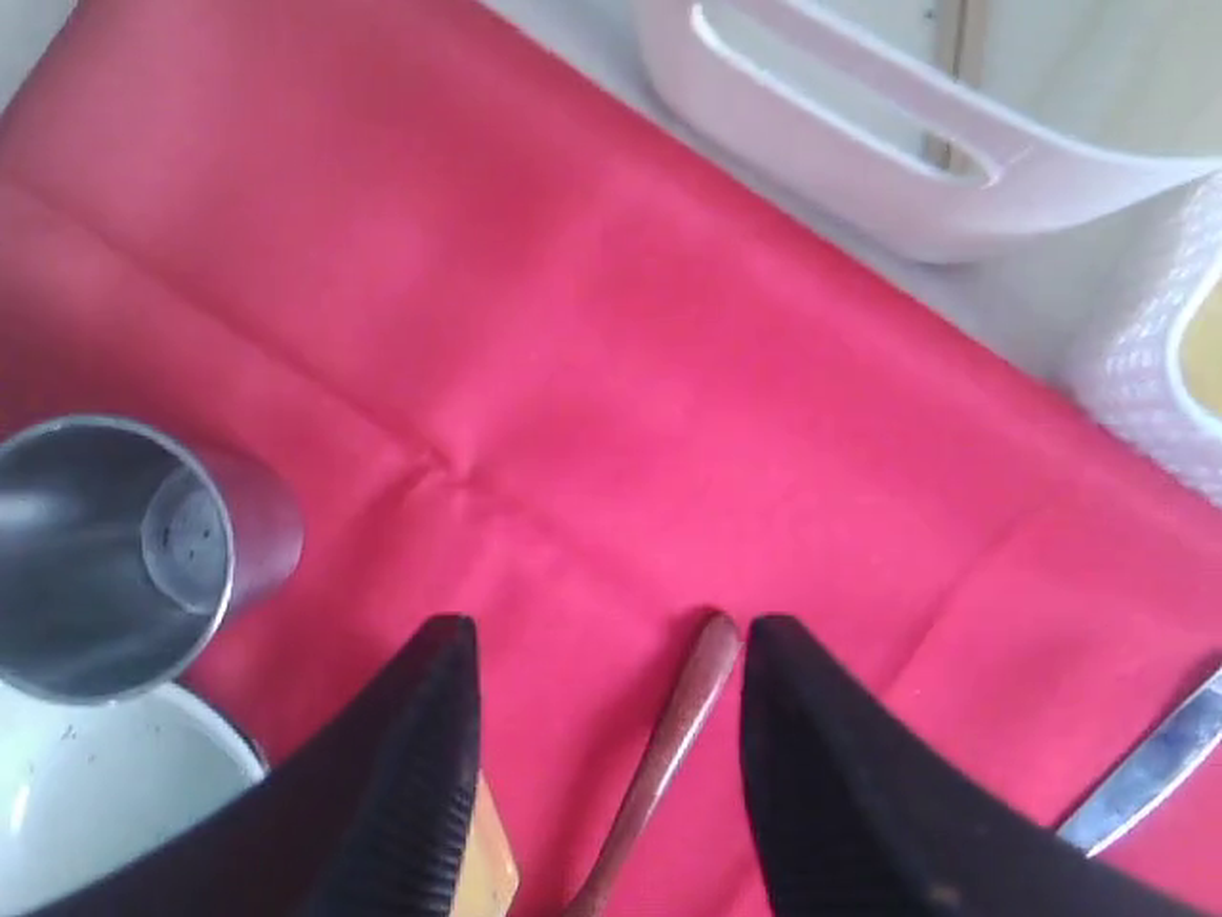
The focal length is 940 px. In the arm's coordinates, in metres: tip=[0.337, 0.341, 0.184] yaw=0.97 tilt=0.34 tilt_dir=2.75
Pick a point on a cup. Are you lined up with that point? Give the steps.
Cup: at (138, 535)
Going straight down, the gripper lands at: (643, 509)
Gap right in the image ≈ -0.173 m
Gap up in the image ≈ -0.012 m
Image right, in the arm's axes = (cos(yaw), sin(yaw)) = (cos(0.97), sin(0.97)) = (0.565, 0.825)
Image up, in the arm's axes = (-sin(yaw), cos(yaw)) = (-0.825, 0.565)
Move = gap right × image right + gap up × image up = -0.173 × (0.565, 0.825) + (-0.012) × (-0.825, 0.565) = (-0.088, -0.150) m
Target = tip + move = (0.337, 0.341) + (-0.088, -0.150) = (0.249, 0.191) m
Distance to move = √((-0.088)² + (-0.150)²) = 0.174 m
Lined up (within 0.02 m)? 0.174 ≥ 0.02, so no
